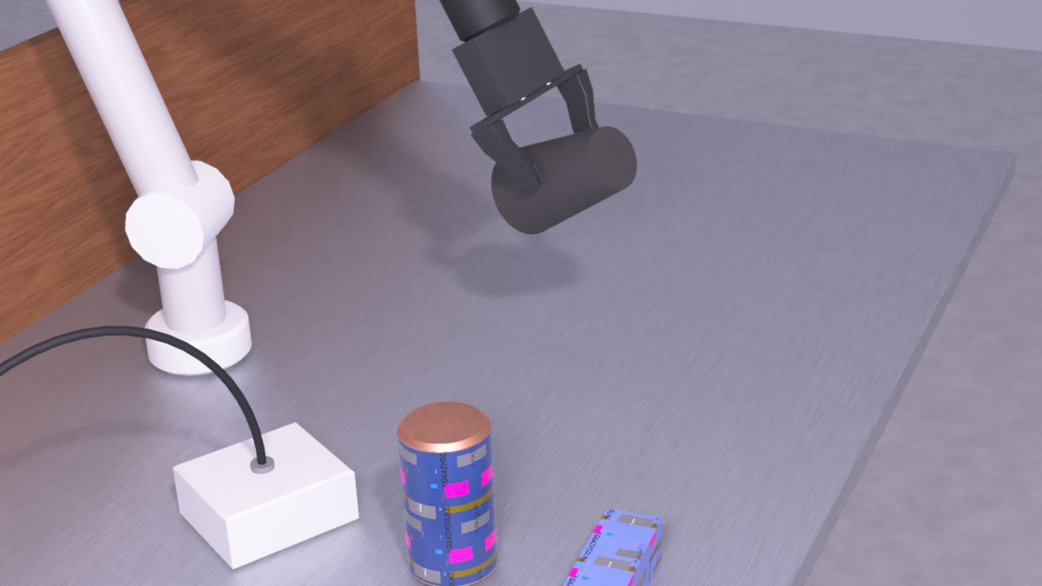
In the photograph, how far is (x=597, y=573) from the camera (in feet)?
3.611

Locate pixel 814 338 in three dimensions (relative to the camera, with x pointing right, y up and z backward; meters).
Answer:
(0.271, -0.042, -1.474)

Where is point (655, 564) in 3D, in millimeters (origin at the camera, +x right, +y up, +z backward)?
(98, -197, -1158)

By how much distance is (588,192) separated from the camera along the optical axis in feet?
4.262

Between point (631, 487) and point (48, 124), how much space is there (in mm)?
683

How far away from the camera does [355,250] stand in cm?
168.7

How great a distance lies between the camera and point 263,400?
1406 millimetres

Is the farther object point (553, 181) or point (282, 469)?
point (553, 181)

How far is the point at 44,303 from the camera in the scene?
1570 millimetres

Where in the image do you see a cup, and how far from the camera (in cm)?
(566,178), 130.0 cm

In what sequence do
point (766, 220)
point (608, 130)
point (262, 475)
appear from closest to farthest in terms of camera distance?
1. point (262, 475)
2. point (608, 130)
3. point (766, 220)

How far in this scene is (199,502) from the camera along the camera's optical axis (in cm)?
119.9

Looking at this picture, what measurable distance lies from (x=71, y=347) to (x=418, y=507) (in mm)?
532

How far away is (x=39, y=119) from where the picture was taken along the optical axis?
152.2 cm

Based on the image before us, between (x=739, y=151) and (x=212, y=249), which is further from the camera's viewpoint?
(x=739, y=151)

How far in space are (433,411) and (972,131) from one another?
366.1 cm

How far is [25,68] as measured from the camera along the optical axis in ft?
4.902

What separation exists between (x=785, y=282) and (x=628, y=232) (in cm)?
19.9
